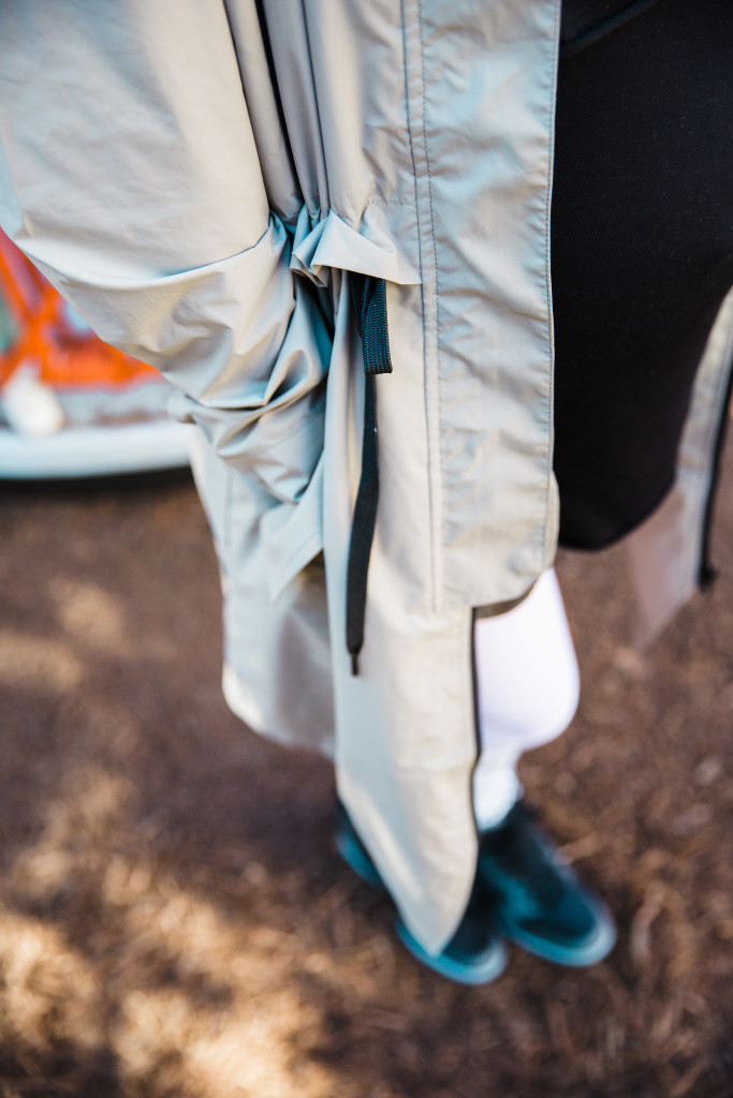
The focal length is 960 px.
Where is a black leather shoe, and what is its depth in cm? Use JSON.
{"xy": [469, 935], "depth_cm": 98.9}
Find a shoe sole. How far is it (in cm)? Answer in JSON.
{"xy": [410, 943], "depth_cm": 101.7}
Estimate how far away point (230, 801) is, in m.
1.164
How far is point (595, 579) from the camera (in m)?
1.373
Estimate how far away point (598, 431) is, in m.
0.744
